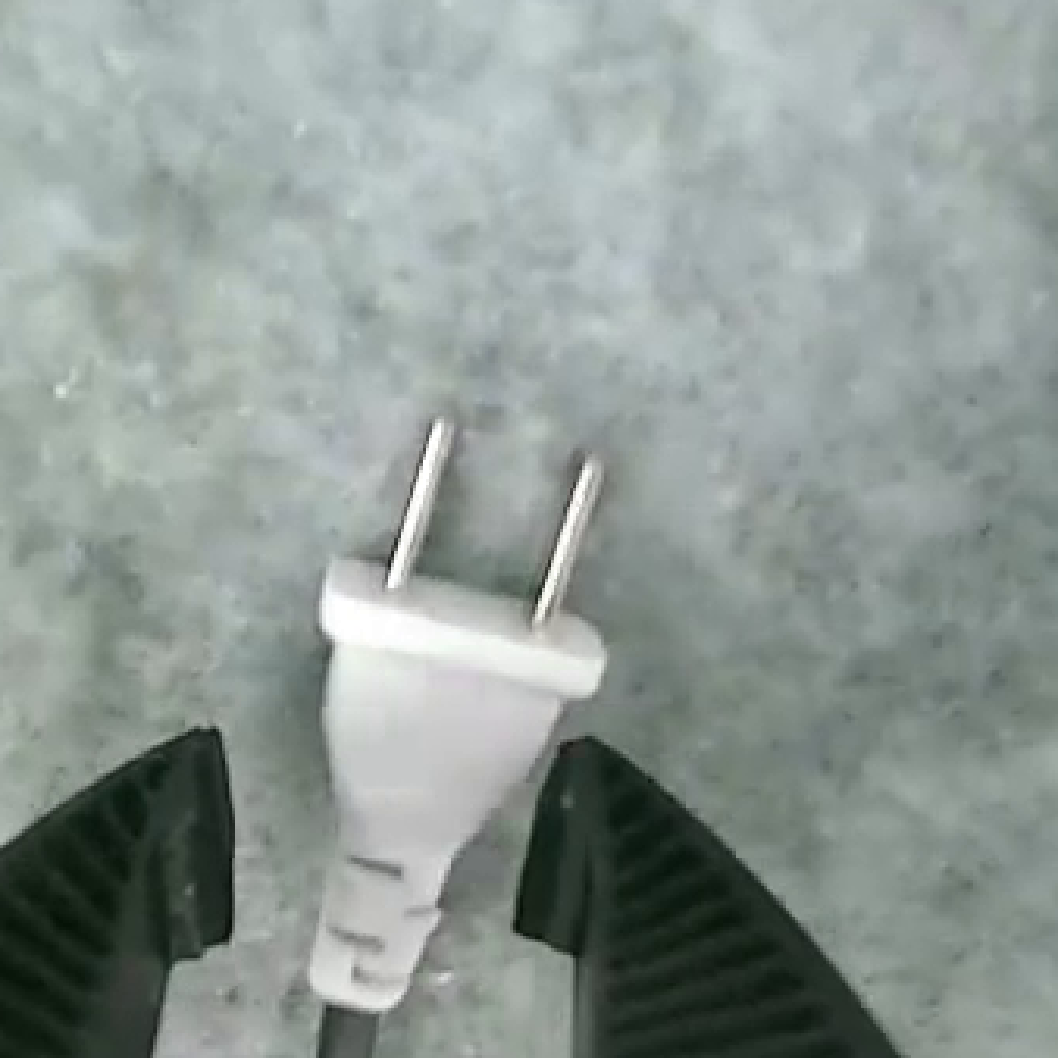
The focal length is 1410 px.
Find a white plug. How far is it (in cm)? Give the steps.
Position in the image: (455, 680)
Opposite edges: (324, 714), (555, 720)
Size in pixels = √((555 - 324)² + (720 - 714)²) = 231 px
Real size ≈ 2.0 cm
Distance from the camera = focal length · real size / size in pixels = 1410 · 2.0 / 231 = 12.2 cm
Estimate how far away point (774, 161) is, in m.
0.110
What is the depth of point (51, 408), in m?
0.118
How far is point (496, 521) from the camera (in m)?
0.123
